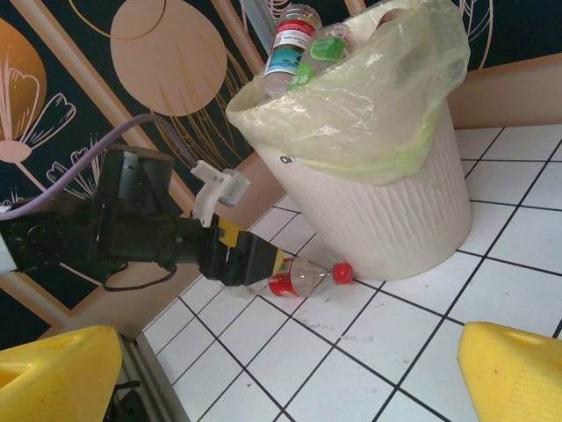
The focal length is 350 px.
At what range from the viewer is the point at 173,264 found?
1.231ft

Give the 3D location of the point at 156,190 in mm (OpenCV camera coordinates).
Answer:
(-128, -25, 357)

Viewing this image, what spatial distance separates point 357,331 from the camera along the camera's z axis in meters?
0.451

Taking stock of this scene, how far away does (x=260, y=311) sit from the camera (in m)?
0.578

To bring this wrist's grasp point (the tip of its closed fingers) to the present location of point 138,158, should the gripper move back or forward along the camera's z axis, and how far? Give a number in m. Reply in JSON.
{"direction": "forward", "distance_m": 0.247}

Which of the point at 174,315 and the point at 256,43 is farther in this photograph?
the point at 256,43

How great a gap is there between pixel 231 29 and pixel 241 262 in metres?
0.653

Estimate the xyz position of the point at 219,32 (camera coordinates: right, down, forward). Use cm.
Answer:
(-14.4, -42.5, 80.3)

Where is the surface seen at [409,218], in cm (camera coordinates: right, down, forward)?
(15.4, 0.4, 41.3)

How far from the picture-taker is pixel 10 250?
319 mm

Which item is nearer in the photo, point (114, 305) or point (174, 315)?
point (174, 315)

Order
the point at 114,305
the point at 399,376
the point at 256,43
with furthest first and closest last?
the point at 256,43, the point at 114,305, the point at 399,376

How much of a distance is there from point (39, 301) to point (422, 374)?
2.276 feet

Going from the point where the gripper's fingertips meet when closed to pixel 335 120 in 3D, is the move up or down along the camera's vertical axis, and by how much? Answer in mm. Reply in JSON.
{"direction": "up", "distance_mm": 121}

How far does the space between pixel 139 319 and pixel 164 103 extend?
0.487m

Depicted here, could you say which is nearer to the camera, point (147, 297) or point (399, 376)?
point (399, 376)

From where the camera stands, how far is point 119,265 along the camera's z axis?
35.9 cm

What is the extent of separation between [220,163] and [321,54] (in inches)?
19.39

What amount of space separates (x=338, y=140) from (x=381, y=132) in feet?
0.132

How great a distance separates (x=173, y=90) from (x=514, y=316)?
736mm

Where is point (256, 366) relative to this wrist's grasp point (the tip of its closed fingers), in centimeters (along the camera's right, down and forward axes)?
(-3.6, 18.1, 39.9)

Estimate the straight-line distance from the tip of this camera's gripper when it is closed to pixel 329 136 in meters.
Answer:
0.265

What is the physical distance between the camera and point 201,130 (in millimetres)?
812

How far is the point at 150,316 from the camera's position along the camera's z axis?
31.47 inches

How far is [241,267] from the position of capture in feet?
1.305

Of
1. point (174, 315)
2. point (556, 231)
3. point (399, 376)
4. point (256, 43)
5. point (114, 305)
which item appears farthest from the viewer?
point (256, 43)

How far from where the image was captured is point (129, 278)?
76.0 cm
